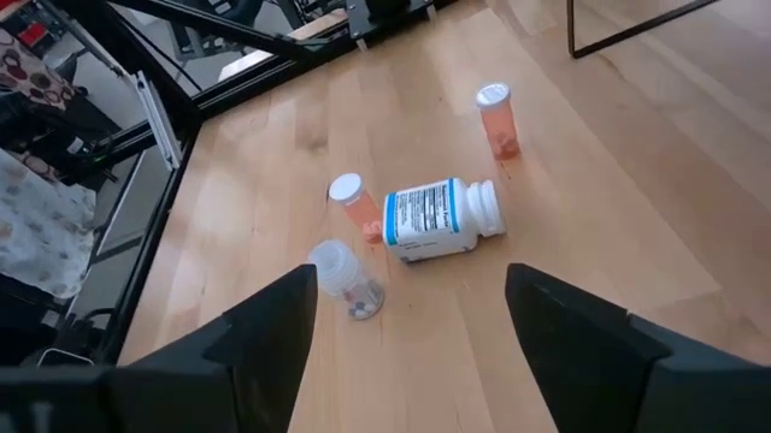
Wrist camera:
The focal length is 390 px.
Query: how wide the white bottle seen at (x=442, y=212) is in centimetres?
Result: 5.2 cm.
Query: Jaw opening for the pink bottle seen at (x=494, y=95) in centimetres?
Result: 2.3 cm.
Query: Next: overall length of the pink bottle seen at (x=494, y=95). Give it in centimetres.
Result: 6.4 cm.
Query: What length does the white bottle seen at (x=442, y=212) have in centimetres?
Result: 8.0 cm.
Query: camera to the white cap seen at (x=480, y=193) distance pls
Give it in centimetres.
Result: 27.1 cm.
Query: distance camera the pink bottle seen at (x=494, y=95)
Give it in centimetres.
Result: 29.1 cm.
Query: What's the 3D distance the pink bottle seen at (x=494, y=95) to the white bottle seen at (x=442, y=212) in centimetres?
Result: 9.9 cm.
